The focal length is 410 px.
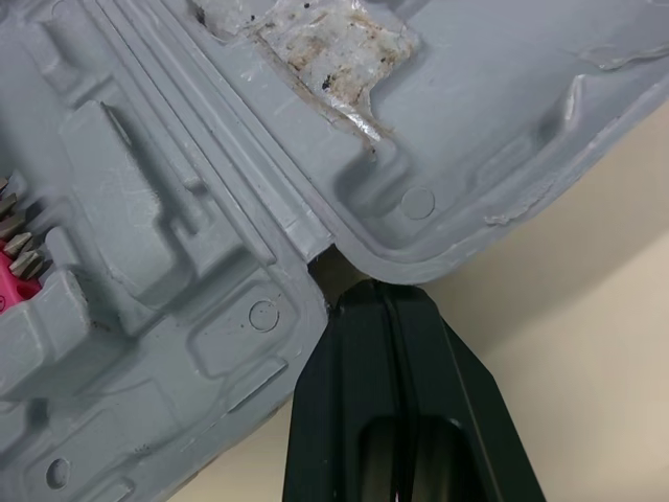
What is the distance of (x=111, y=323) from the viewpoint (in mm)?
108

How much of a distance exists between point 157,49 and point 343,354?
0.101 metres

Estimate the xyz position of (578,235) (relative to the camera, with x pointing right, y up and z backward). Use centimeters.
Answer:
(5.6, 0.3, -9.5)

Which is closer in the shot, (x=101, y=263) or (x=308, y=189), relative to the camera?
(x=308, y=189)

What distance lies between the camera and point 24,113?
144 mm

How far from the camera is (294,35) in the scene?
12.3cm

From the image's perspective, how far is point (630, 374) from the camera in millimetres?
86

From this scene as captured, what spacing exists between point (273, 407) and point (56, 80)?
0.136m

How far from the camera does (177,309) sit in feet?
0.350

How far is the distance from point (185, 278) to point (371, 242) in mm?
47

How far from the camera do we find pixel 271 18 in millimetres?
127

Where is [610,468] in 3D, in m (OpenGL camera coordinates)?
(0.055, -0.044, -0.083)

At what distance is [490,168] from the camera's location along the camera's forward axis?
0.308ft

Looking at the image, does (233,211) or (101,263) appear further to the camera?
(101,263)

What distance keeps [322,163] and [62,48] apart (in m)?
0.117

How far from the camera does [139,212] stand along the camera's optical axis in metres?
0.106

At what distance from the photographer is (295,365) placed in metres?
0.081

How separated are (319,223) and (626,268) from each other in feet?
0.226

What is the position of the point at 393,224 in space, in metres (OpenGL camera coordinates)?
(0.013, 0.006, -0.099)

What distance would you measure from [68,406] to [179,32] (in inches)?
4.20
